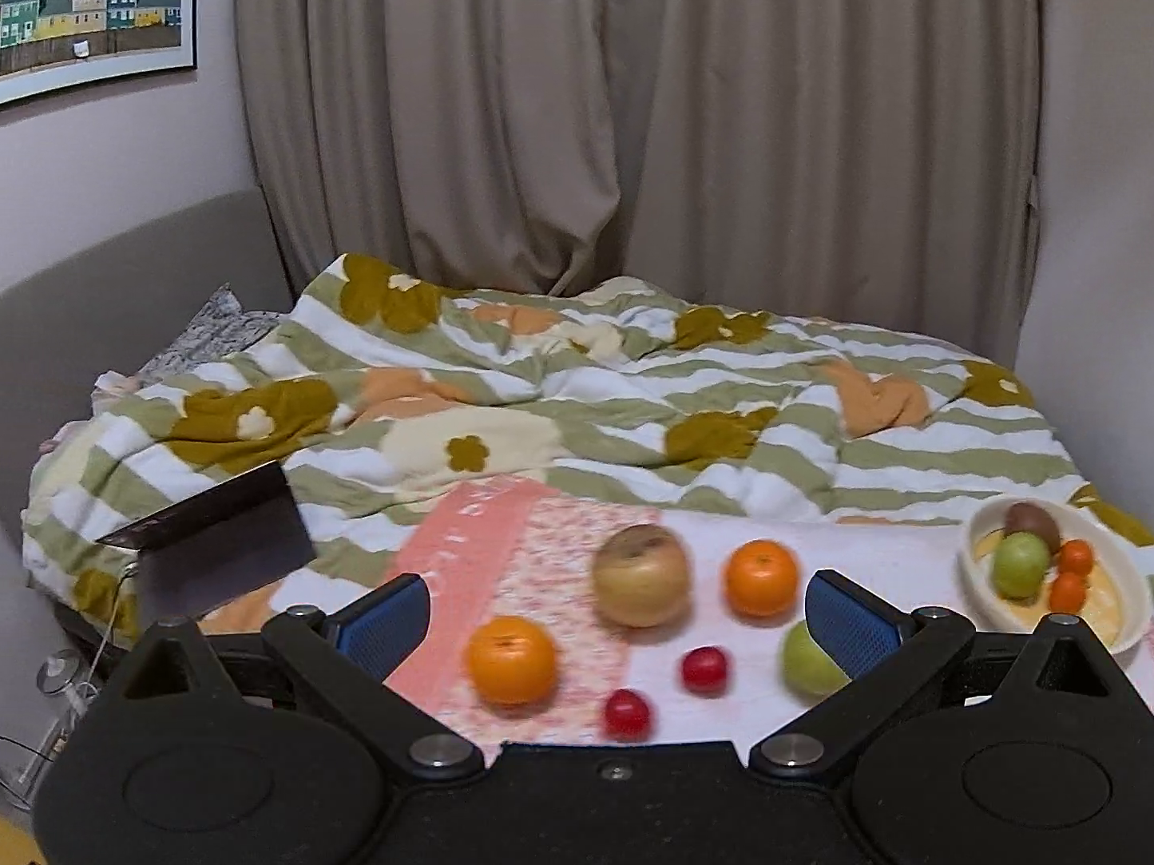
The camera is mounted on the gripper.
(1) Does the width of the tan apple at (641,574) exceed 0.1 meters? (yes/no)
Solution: No.
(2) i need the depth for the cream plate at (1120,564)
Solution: 0.392 meters.
